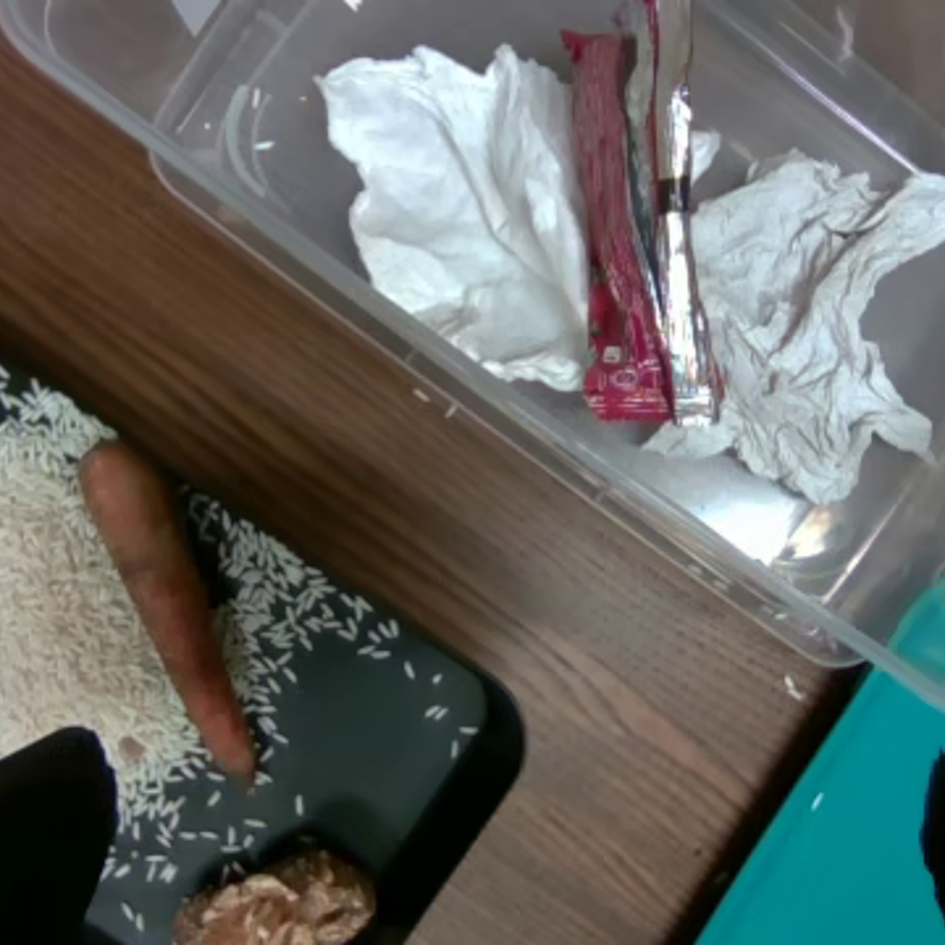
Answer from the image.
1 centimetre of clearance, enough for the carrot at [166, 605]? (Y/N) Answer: N.
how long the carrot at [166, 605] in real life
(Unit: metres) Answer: 0.119
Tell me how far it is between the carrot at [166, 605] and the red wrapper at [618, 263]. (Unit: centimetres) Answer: 18.2
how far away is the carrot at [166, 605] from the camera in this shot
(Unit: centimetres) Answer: 27.8
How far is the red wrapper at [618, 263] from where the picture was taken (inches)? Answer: 10.3
